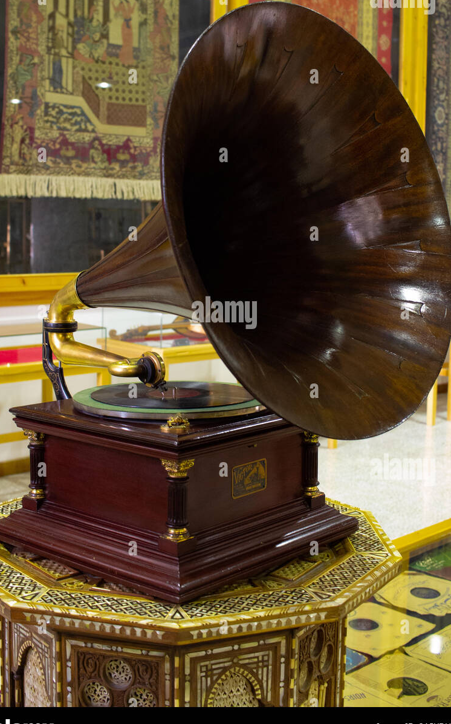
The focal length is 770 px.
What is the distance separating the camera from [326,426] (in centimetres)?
107

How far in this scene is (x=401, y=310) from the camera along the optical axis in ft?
4.18

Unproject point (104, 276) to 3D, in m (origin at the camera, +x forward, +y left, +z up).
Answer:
(1.26, 0.20, 0.14)

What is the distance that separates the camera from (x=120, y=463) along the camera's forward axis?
3.94 ft

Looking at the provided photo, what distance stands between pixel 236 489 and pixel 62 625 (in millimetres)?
328

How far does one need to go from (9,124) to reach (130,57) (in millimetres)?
841

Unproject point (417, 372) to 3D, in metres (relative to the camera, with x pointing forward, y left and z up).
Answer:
(1.23, -0.31, -0.02)

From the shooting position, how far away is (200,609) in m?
1.09

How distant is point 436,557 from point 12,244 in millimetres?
2425

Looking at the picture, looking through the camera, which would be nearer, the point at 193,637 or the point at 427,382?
the point at 193,637

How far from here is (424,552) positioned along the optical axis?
285cm

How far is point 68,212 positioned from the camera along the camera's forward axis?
3956mm

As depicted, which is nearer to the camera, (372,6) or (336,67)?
(336,67)

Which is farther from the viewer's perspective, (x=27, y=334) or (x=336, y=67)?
(x=27, y=334)

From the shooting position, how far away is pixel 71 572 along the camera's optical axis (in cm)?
121

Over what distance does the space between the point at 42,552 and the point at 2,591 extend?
131 mm

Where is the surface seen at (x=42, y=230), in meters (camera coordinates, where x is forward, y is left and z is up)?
(3.87, 0.92, 0.66)

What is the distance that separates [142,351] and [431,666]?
1.96 meters

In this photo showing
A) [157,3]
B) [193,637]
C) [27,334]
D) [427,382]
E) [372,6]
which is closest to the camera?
[193,637]

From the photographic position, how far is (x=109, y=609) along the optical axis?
1085 mm

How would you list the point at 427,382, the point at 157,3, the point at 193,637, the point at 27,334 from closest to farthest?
the point at 193,637 < the point at 427,382 < the point at 27,334 < the point at 157,3

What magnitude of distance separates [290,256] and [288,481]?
0.39 metres
